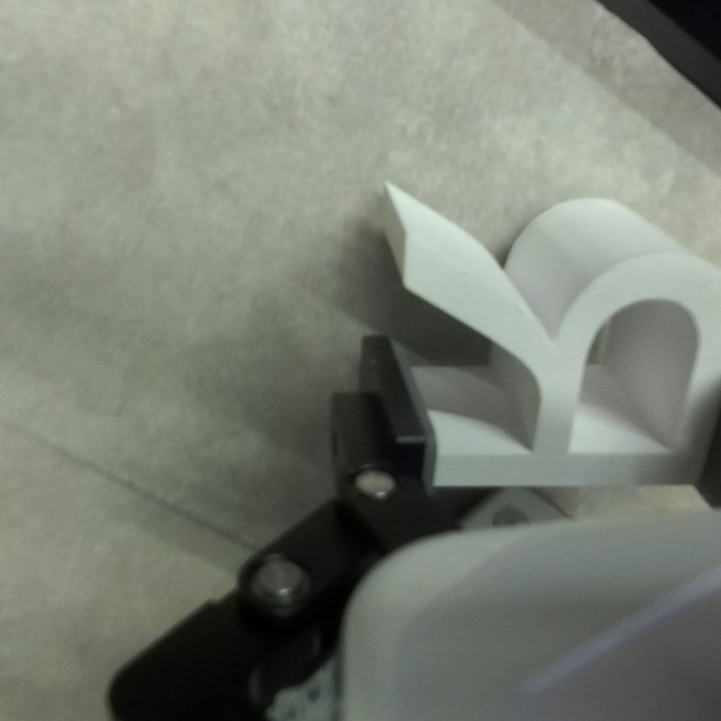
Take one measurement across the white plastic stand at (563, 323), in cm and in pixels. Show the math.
True size ≈ 6.3 cm
Opposite edges: (563, 203), (563, 485)
Size in the image = 485 - 203 = 282 px
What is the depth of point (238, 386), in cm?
19.4
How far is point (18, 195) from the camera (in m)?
0.172
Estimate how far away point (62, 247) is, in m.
0.177
